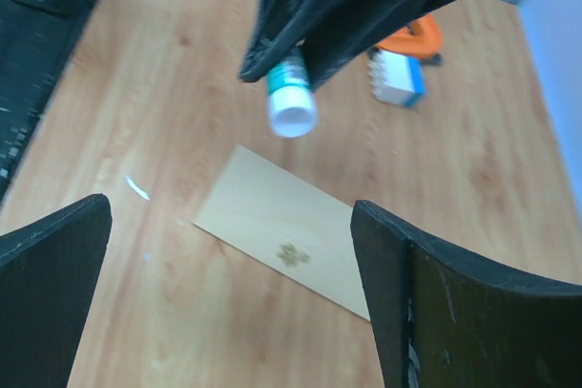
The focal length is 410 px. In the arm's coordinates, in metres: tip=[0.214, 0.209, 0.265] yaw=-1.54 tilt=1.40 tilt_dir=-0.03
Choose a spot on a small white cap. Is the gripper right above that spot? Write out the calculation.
Small white cap: pixel (291, 103)
Going straight down, the gripper lands at: (152, 314)
Offset right in the picture ≈ 0.022 m
Offset up in the picture ≈ 0.044 m
Picture right, in the arm's axes = (cos(yaw), sin(yaw)) = (cos(-1.54), sin(-1.54)) = (0.031, -1.000)
Picture up, in the arm's axes = (-sin(yaw), cos(yaw)) = (1.000, 0.031)
Move = offset right · picture right + offset up · picture up = 0.022 · (0.031, -1.000) + 0.044 · (1.000, 0.031) = (0.045, -0.021) m
Goal = tip + move = (0.214, 0.209) + (0.045, -0.021) = (0.259, 0.188) m
Length of the move = √(0.045² + (-0.021)²) = 0.050 m
Lined up (within 0.02 m)? 0.050 ≥ 0.02, so no
